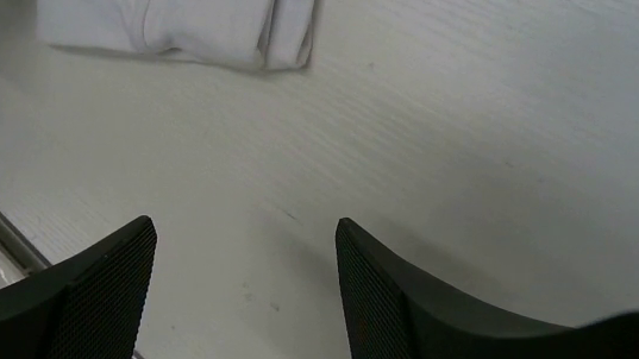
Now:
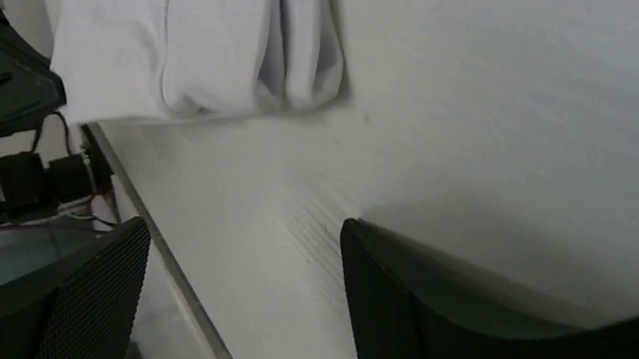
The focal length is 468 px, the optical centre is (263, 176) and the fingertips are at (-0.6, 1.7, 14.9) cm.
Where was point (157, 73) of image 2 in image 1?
[139, 12]
